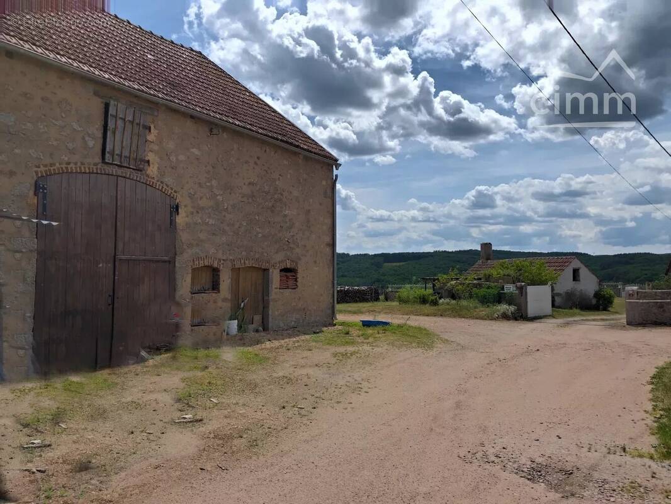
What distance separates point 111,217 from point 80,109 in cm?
193

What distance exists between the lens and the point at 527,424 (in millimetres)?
6082

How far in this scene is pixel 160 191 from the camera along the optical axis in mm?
10242

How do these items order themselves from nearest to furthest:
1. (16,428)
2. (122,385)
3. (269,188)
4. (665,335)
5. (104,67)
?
1. (16,428)
2. (122,385)
3. (104,67)
4. (269,188)
5. (665,335)

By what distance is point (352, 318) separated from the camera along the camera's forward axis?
1981 centimetres

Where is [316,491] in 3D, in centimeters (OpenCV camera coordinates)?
(-15, 195, 417)

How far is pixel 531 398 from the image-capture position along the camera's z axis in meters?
7.41

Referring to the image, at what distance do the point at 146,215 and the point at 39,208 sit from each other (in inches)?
81.1

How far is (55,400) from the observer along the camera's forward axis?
6520mm

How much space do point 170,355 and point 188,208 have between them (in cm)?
306

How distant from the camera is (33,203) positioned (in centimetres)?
809

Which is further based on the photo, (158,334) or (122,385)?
(158,334)

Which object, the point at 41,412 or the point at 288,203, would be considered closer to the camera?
the point at 41,412

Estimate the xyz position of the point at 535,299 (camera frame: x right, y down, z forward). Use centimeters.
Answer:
(903, 214, 2302)

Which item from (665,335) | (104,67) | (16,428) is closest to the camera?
(16,428)

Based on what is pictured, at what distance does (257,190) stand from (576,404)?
8.58 metres

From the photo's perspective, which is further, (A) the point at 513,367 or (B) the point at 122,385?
(A) the point at 513,367

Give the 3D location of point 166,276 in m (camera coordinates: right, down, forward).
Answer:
(-3.41, 0.50, 10.31)

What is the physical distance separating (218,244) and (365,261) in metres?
55.0

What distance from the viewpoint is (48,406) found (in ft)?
20.4

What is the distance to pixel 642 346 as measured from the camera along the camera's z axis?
1343cm

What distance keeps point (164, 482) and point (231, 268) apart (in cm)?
789

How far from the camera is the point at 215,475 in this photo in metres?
4.48
